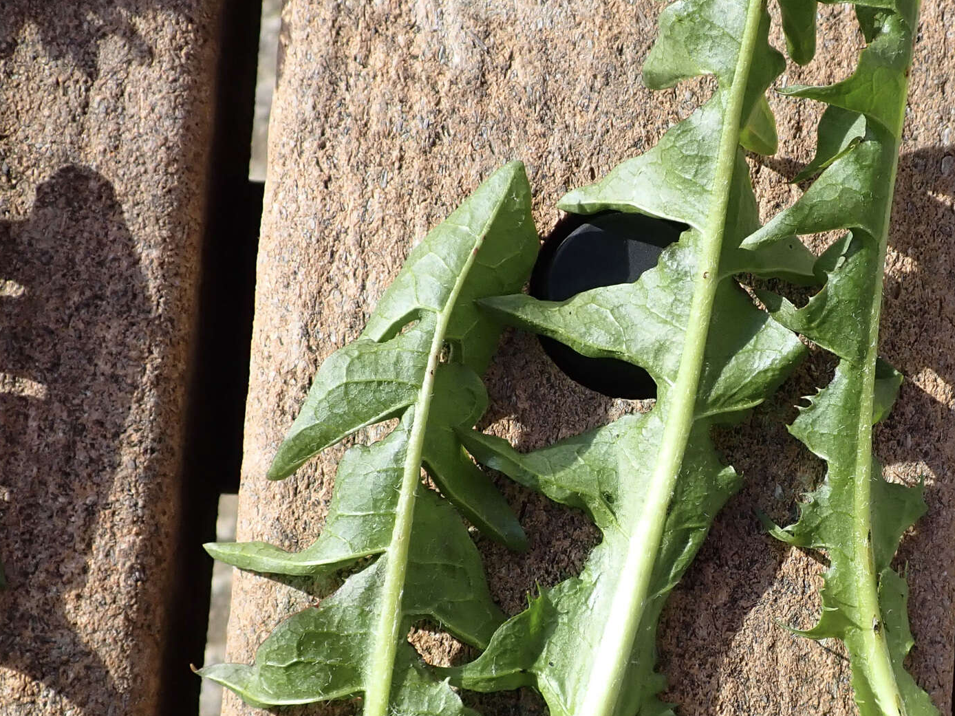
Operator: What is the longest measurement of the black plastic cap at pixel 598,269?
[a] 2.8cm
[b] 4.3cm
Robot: [a] 2.8cm
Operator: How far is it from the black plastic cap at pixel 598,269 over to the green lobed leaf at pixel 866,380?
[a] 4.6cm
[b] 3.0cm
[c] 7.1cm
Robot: [a] 4.6cm
